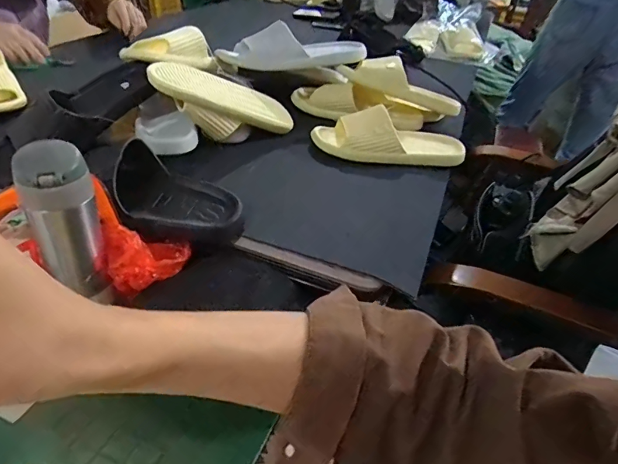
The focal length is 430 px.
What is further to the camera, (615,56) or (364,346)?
(615,56)

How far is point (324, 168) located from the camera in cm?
72.3

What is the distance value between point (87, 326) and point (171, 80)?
53.3cm

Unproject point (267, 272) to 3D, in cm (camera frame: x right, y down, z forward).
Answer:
(-5.1, 4.9, 52.6)

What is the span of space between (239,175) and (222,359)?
2.040 ft

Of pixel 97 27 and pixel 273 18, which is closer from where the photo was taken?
pixel 97 27

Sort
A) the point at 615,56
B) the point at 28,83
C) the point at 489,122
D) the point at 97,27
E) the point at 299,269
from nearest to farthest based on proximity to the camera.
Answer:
the point at 299,269
the point at 28,83
the point at 615,56
the point at 97,27
the point at 489,122

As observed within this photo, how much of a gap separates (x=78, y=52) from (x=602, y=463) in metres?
1.207

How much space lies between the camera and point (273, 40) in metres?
0.809

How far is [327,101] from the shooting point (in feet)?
2.715

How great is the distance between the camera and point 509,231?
105.4cm

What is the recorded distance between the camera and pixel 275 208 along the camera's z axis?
0.818 metres

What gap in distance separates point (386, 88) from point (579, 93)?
1098 mm

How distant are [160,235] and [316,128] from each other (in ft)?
1.184

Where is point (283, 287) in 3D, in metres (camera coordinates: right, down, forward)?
(-0.032, 0.068, 0.525)

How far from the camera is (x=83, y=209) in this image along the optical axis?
17.70 inches

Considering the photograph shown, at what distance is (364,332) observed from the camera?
25.3 cm

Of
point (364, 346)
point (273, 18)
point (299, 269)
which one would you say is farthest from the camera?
point (273, 18)

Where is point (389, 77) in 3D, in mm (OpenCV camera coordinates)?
(153, -294, 815)

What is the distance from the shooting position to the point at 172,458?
419mm

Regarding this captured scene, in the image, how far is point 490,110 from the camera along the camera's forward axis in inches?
82.33

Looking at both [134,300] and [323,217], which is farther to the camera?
[323,217]

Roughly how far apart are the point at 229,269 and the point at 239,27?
1748mm
